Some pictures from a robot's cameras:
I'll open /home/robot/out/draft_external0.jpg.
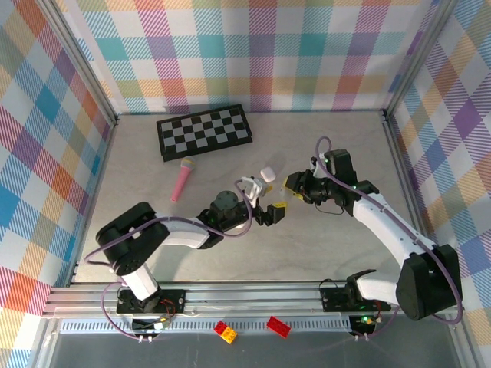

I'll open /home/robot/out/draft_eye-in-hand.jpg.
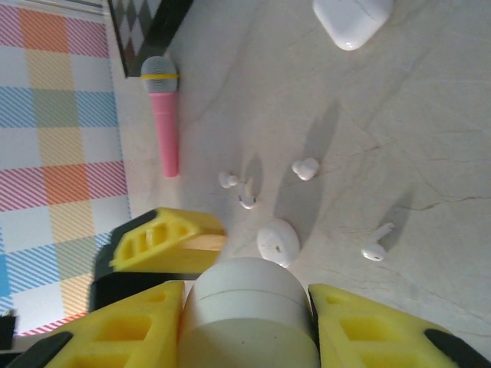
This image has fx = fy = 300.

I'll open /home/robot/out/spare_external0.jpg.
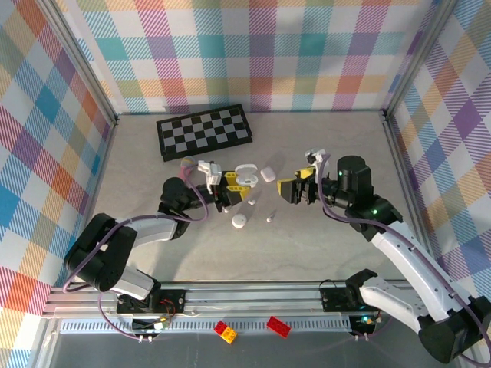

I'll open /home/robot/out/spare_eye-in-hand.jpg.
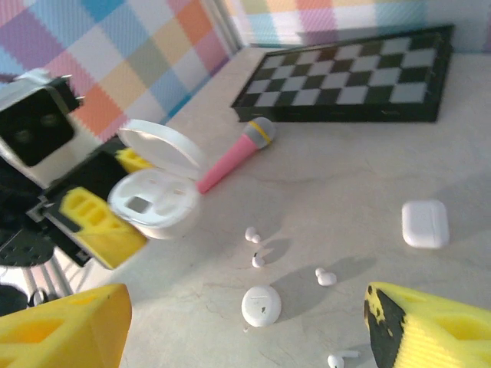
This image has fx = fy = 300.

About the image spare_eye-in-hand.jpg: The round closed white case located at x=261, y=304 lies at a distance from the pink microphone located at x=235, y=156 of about 26.4 centimetres.
